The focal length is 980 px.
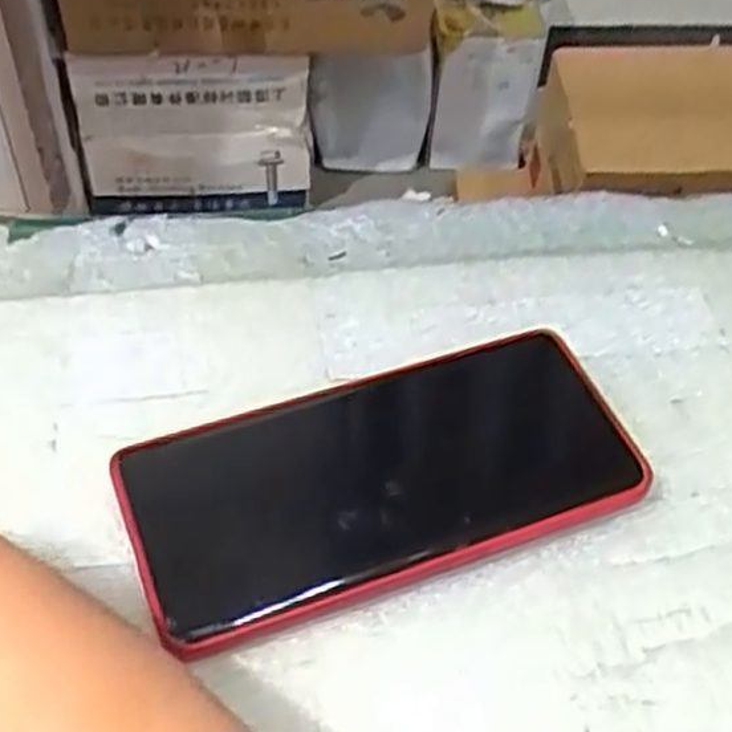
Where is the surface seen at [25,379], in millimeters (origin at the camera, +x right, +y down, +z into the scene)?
(-118, 5, 346)

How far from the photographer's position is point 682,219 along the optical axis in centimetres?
42.9

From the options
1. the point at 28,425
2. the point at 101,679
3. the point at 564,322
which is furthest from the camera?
the point at 564,322

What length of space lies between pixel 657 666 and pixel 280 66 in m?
1.224

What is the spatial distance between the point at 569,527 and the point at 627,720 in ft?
0.209

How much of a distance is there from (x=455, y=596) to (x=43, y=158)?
1221 millimetres

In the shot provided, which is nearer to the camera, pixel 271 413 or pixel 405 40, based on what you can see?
pixel 271 413

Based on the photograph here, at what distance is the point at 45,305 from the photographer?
0.372 metres

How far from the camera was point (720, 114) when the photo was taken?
1412 mm

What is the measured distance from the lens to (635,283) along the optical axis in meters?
0.389

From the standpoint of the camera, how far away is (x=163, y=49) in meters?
1.343

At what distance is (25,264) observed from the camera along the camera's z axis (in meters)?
0.386

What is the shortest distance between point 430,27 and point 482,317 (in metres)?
1.100

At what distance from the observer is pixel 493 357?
1.147ft

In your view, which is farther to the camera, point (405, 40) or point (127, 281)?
point (405, 40)

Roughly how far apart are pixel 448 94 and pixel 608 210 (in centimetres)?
113.2

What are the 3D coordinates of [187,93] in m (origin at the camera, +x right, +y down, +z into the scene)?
(-0.251, -0.384, 1.419)

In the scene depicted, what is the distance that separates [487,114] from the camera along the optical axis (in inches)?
60.57

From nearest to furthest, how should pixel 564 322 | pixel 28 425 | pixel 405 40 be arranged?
1. pixel 28 425
2. pixel 564 322
3. pixel 405 40

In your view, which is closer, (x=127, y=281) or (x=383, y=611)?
(x=383, y=611)

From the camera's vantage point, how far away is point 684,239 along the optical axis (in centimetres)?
41.7

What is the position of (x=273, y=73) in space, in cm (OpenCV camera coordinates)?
(-12.8, -40.6, 139.4)

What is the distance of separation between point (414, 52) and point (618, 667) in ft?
4.044
